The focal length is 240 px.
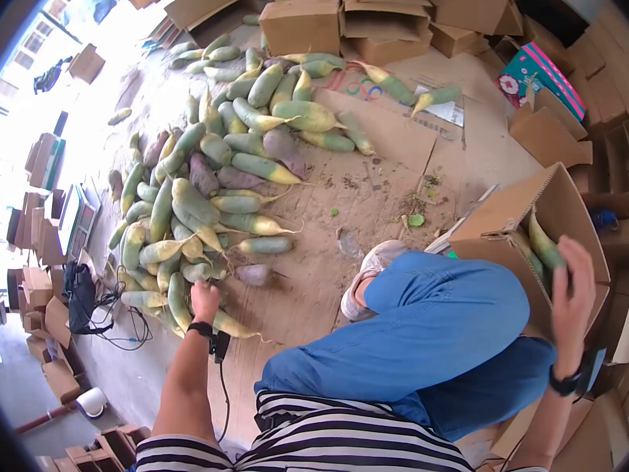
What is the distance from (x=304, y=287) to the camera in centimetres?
69.2

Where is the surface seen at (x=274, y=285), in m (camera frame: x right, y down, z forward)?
(-0.119, 0.143, 0.695)

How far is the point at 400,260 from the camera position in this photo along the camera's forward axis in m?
0.497

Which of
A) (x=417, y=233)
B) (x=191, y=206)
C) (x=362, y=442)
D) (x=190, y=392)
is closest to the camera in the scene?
(x=362, y=442)

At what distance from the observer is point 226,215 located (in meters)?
0.692

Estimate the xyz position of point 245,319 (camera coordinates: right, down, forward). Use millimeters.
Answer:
(-218, 260, 703)

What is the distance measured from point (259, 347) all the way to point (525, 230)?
83.8 centimetres

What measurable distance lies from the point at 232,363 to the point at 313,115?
80.7 cm

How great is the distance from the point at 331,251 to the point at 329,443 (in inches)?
21.31

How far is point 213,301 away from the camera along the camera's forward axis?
50.2 cm

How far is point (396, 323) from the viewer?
0.284 meters

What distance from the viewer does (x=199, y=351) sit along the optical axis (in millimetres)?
359

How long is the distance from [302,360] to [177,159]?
0.608 metres

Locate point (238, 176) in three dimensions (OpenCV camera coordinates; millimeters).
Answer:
(-229, -177, 684)

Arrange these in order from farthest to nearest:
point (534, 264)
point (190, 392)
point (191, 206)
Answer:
point (191, 206) → point (534, 264) → point (190, 392)

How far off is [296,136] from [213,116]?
0.285 meters

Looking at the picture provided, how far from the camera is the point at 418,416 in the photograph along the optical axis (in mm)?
267

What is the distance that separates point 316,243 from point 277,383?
41.7cm

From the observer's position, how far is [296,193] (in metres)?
0.718

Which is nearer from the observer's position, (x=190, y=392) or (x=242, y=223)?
(x=190, y=392)

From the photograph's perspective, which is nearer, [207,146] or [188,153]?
[207,146]

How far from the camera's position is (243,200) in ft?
2.140
